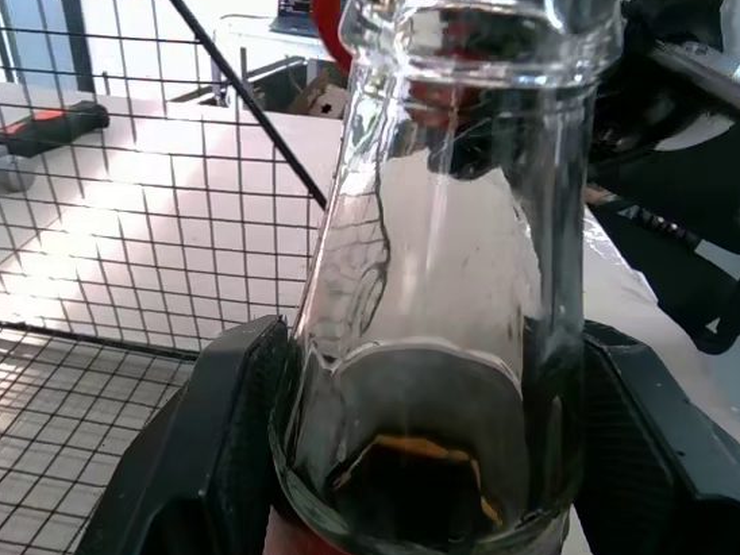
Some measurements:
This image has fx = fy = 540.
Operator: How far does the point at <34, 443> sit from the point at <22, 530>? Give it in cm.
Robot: ~4.1 cm
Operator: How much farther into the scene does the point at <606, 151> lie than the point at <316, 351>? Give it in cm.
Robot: ~9.0 cm
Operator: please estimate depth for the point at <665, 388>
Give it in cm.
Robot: ~7.0 cm
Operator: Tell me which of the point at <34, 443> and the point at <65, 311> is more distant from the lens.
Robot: the point at <65, 311>
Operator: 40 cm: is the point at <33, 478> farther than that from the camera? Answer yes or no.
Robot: no
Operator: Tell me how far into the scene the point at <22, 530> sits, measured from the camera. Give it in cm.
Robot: ~17.2 cm
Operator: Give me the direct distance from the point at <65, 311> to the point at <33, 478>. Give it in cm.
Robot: ~10.8 cm
